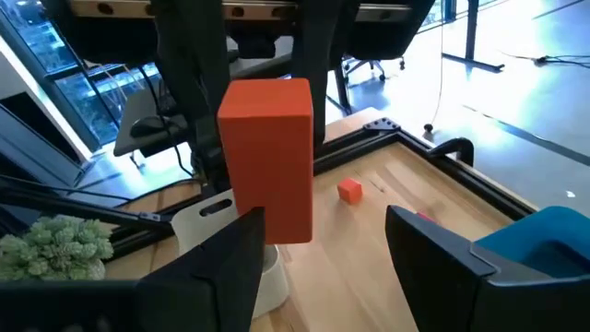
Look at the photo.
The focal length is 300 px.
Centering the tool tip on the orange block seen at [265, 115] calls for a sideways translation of 0.8 inches left.
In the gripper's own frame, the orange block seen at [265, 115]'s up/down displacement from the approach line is 1.5 inches up.
